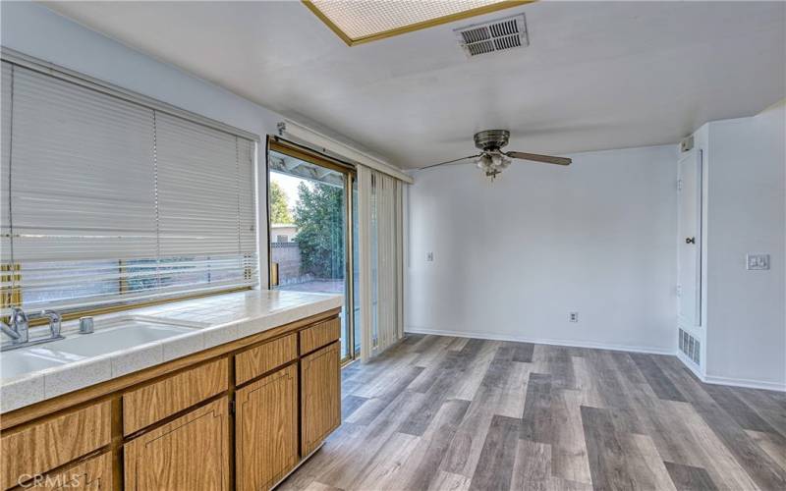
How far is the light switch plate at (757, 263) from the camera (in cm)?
324.2
